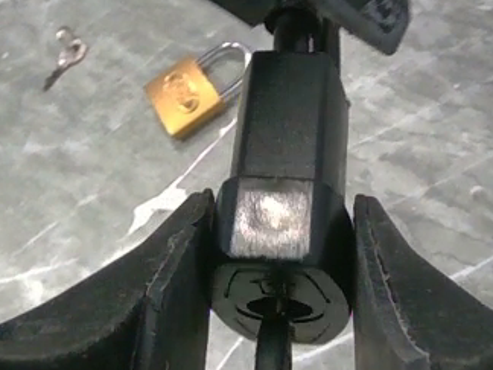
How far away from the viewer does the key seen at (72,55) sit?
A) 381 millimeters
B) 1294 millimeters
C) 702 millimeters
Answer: A)
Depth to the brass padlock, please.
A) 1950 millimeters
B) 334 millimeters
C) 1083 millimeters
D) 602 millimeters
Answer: B)
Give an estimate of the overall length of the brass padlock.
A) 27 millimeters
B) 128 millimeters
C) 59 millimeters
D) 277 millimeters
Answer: C)
